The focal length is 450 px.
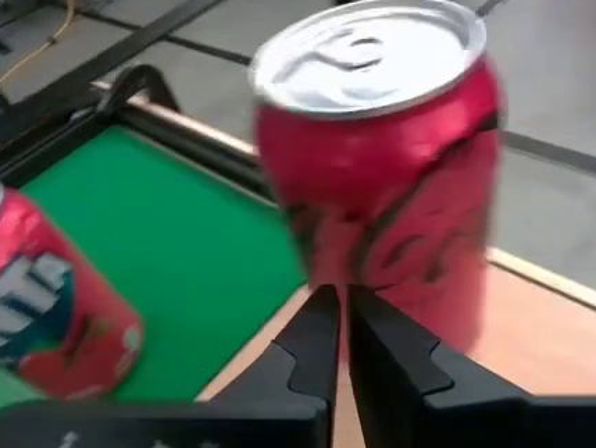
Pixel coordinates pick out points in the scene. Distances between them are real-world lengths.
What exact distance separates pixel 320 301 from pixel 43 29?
4058 millimetres

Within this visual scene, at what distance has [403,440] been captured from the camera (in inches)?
2.47

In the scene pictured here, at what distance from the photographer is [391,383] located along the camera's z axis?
6.8cm

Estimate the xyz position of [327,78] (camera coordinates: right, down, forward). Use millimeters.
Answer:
(7, -35, 111)

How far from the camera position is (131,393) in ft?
0.825

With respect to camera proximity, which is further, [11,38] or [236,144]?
[11,38]

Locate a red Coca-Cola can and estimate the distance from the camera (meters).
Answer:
(381, 164), 0.104 meters

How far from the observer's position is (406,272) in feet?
0.416

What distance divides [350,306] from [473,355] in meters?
0.105

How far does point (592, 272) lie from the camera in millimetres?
1098

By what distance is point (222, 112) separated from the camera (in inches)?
80.28

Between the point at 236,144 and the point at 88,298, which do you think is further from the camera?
the point at 236,144

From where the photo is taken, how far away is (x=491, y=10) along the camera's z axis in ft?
6.946

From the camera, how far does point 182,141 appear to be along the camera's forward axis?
39.7 cm

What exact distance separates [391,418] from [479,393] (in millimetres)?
16

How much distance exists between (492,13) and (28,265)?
7.805ft

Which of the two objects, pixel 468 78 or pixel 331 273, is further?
pixel 331 273

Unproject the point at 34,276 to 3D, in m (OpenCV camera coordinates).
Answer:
(-0.114, 0.022, 0.195)

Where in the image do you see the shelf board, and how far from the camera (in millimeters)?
(586, 347), 167 millimeters
